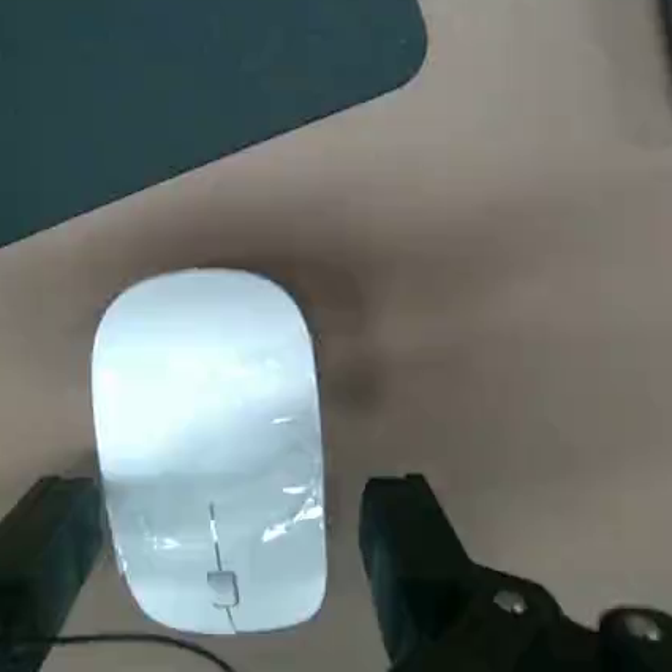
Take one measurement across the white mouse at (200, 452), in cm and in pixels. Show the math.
Actual span ≈ 5.7 cm
Edge pixels: (101, 461), (321, 442)
Apparent span = sqrt((321 - 101)^2 + (461 - 442)^2) = 221 px
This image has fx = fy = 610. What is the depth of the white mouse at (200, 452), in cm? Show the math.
Depth = focal length * actual span / apparent span = 610 * 5.7 / 221 = 15.7 cm
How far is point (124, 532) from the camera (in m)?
0.163
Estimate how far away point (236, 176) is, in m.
0.158
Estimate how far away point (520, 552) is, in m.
0.182
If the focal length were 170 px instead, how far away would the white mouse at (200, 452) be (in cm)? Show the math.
Depth = focal length * actual span / apparent span = 170 * 5.7 / 221 = 4.4 cm
